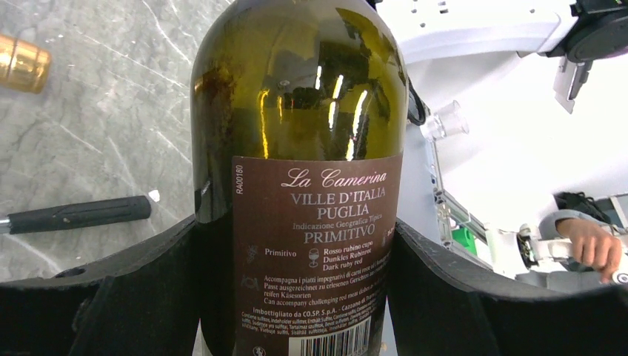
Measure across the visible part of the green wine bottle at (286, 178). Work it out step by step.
True span ≈ 6.4 cm
Edges: (194, 178), (399, 178)
Span in the image = 399 − 194 = 205 px
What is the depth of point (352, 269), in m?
0.09
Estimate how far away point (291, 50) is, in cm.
8.1
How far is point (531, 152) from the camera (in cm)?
150.0
